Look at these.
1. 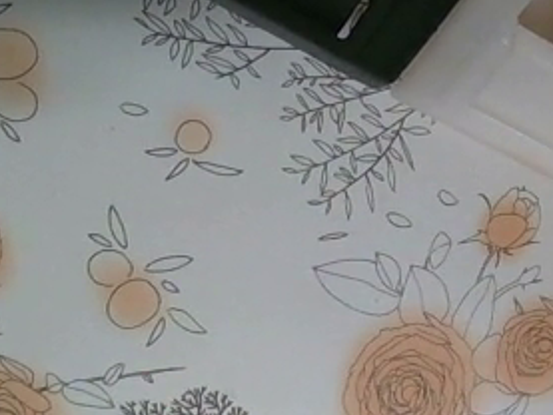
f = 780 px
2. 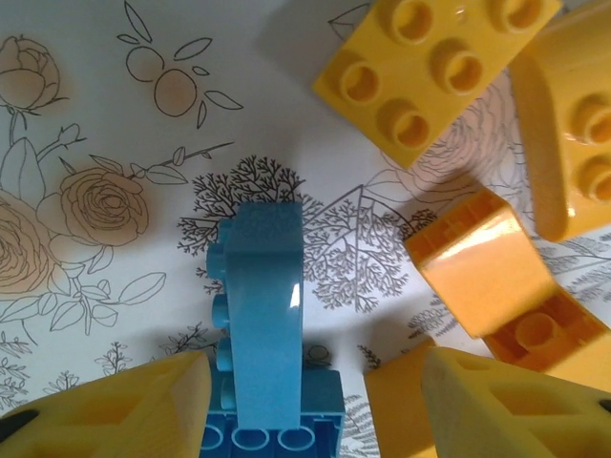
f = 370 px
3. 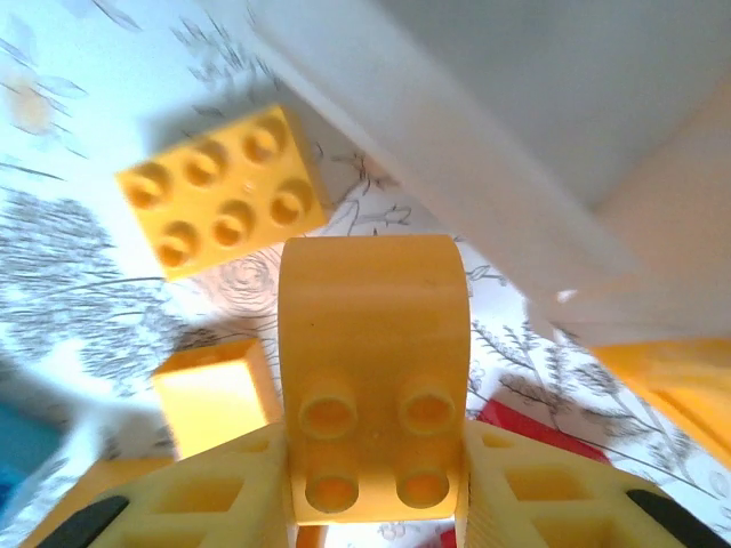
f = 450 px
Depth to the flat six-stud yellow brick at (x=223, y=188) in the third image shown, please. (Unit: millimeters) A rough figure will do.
Roughly 113 mm.
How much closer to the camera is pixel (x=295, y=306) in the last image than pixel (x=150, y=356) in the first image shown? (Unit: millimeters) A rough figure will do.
117 mm.
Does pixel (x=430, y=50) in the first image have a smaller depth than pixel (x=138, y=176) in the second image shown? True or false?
False.
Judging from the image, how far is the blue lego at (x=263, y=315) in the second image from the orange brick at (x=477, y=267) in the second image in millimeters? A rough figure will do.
Roughly 65 mm.
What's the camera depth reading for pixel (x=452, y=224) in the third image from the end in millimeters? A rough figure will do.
Roughly 213 mm.
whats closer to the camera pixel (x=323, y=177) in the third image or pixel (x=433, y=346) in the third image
Pixel (x=433, y=346) in the third image.
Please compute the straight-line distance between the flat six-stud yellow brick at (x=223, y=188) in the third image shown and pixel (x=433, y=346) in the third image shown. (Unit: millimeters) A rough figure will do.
Roughly 69 mm.
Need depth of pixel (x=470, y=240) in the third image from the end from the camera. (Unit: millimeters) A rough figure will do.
Roughly 214 mm.
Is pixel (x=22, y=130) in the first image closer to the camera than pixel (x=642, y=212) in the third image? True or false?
False.
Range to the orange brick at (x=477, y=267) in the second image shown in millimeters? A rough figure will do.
Roughly 110 mm.
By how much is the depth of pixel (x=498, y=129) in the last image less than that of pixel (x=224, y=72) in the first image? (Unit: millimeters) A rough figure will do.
73 mm.
